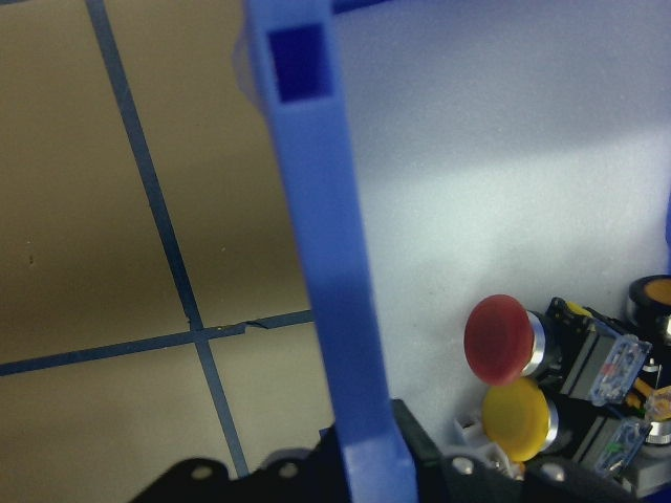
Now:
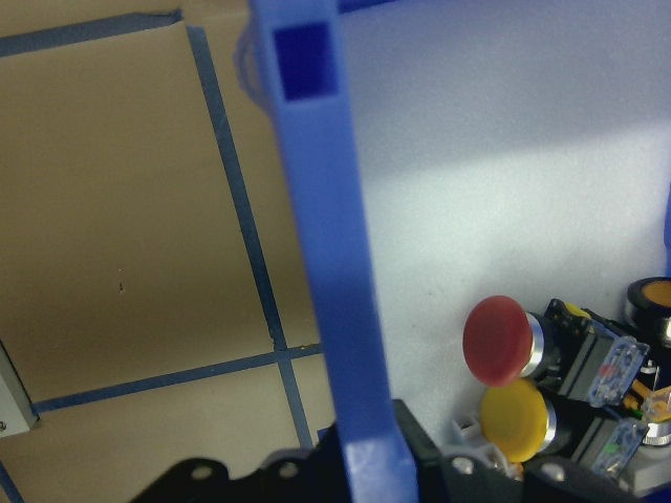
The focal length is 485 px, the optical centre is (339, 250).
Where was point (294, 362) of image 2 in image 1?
[211, 342]
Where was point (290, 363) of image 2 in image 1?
[208, 343]
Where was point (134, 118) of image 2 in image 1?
[35, 89]
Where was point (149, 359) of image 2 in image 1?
[63, 335]
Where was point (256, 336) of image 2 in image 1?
[171, 315]
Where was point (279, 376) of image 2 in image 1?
[196, 356]
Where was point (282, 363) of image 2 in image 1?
[199, 343]
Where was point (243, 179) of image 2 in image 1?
[150, 154]
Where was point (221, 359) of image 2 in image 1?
[137, 337]
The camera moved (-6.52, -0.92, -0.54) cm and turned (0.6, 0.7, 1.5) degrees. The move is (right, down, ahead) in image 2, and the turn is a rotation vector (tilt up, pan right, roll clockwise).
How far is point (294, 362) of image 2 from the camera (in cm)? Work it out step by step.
Match in image 1: (211, 342)
Lens distortion: small
With the camera's turn undone = (211, 342) rotated by (-0.6, -0.7, -1.5) degrees = (207, 351)
Shift in x = 207 - 294 = -87 px
Pixels from centre = 207 - 339 = -132 px
Depth = (focal length * move right - pixels from centre * move ahead) / shift = (485 * (-6.52) - (-132) * (-0.54)) / (-87) = (-3162.2 - 71.28) / (-87) = -3233.48 / (-87) = 37.2 cm
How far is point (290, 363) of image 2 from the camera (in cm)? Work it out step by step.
Match in image 1: (208, 343)
Lens distortion: small
With the camera's turn undone = (208, 343) rotated by (-0.6, -0.7, -1.5) degrees = (204, 352)
Shift in x = 204 - 290 = -86 px
Pixels from centre = 204 - 339 = -135 px
Depth = (focal length * move right - pixels from centre * move ahead) / shift = (485 * (-6.52) - (-135) * (-0.54)) / (-86) = (-3162.2 - 72.9) / (-86) = -3235.1 / (-86) = 37.6 cm
